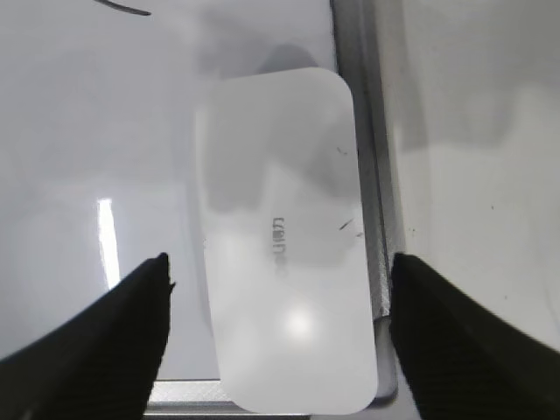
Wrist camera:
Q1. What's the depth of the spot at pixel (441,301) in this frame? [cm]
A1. The camera is 9.1cm from the spot at pixel (441,301).

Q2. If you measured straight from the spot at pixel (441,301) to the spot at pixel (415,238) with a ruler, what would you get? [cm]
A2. Close to 10.0cm.

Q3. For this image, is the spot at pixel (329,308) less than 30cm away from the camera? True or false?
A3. True

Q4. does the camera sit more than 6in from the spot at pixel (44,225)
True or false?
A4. True

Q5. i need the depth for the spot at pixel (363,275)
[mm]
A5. Depth: 152mm.

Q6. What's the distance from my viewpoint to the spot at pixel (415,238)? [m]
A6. It's about 0.188m away.

